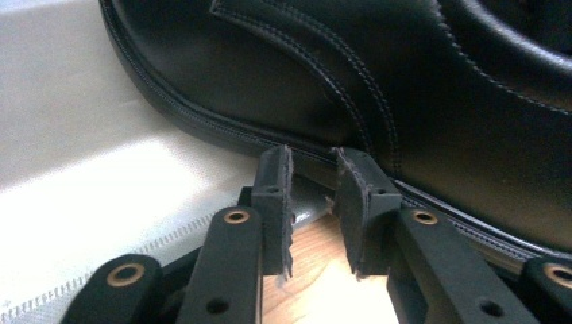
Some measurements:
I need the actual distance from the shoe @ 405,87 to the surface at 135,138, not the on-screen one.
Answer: about 14.1 cm
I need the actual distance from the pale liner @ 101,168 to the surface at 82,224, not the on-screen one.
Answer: about 3.0 cm
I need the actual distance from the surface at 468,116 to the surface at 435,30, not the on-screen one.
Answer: about 2.6 cm
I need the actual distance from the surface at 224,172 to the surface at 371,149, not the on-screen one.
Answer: about 8.6 cm
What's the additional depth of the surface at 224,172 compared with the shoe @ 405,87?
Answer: about 7.4 cm
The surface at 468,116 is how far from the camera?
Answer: about 8.1 cm
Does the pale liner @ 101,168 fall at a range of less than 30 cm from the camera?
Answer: yes
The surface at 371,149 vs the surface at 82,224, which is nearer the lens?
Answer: the surface at 371,149
